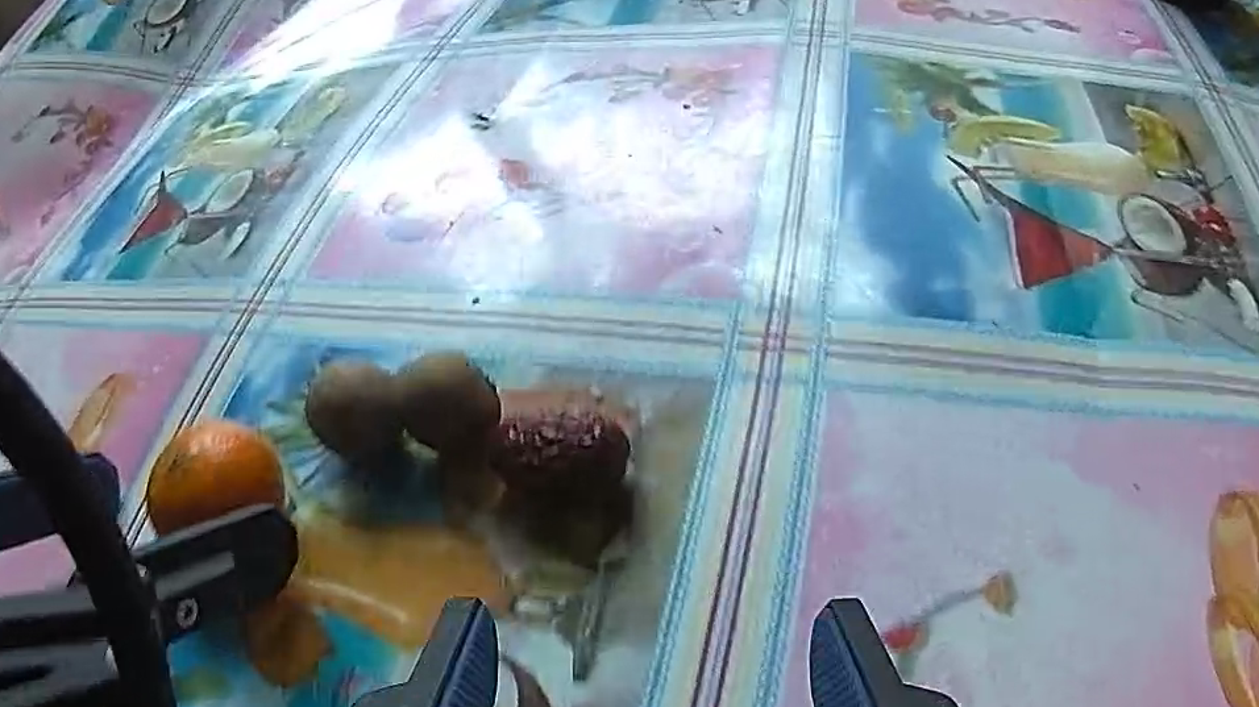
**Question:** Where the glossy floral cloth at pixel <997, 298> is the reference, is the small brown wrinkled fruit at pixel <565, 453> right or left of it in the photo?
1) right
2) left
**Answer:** 2

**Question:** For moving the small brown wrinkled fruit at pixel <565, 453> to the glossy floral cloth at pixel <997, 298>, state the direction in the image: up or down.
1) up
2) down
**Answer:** 1

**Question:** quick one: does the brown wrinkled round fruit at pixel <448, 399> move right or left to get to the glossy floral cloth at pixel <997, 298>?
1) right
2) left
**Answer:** 1

